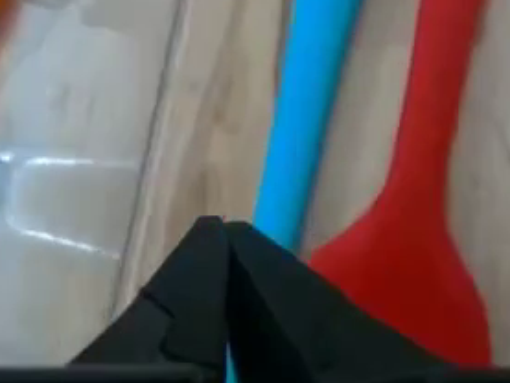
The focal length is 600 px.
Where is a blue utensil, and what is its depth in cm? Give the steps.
Pixel: (328, 24)
Endpoints: (293, 15), (352, 28)
Span in the image = sqrt((352 - 293)**2 + (28 - 15)**2) = 60 px
True span ~ 1.4 cm
Distance = focal length * true span / span in the image = 600 * 1.4 / 60 = 14.0 cm
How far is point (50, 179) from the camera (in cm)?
17.5
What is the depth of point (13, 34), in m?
0.199
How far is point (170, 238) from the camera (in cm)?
15.1
